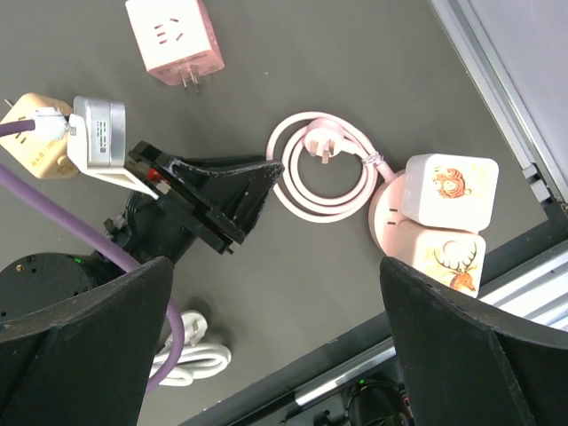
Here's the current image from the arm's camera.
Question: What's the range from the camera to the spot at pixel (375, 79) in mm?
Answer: 342

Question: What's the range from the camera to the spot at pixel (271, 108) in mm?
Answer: 350

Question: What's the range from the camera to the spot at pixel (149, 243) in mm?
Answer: 264

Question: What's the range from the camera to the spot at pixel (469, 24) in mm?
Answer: 334

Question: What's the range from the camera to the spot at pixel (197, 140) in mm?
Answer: 357

